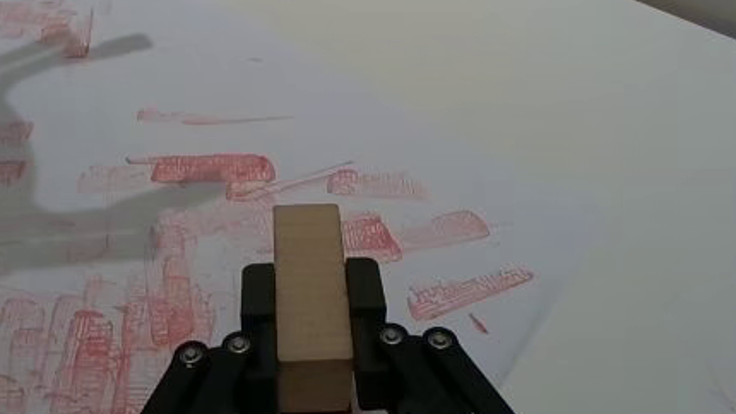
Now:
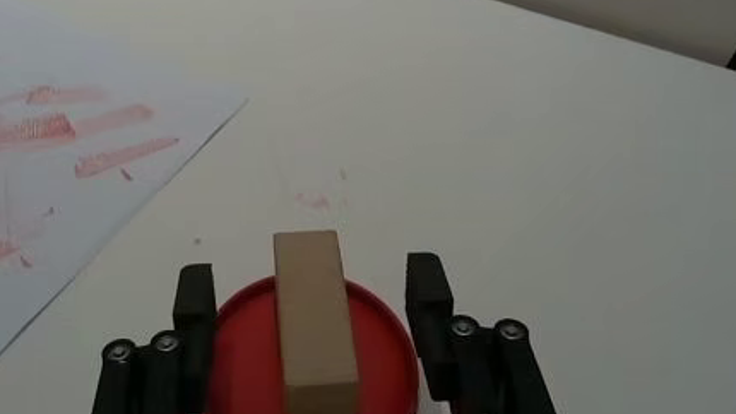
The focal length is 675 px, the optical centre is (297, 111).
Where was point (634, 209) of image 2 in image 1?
out of view
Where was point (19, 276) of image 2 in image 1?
out of view
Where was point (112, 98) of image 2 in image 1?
[431, 197]
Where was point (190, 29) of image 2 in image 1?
[506, 106]
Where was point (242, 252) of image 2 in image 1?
out of view
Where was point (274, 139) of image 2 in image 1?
[652, 288]
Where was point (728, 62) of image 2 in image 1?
out of view
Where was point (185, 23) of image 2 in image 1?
[498, 96]
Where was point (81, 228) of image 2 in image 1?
hidden
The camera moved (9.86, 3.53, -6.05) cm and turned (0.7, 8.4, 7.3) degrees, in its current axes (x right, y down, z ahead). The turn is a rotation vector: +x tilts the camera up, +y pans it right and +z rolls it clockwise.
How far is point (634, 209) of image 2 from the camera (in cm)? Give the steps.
In image 1: out of view, so can't triangulate
Depth by eye ≈ 27.8 cm
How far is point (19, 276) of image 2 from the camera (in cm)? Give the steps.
In image 1: out of view, so can't triangulate
Depth by eye ≈ 22.6 cm
